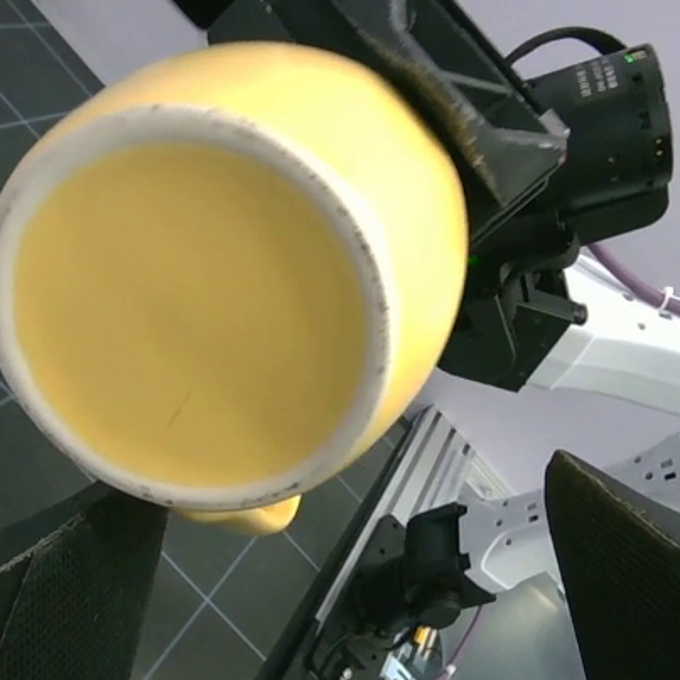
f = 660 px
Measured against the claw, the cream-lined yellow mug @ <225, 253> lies left.
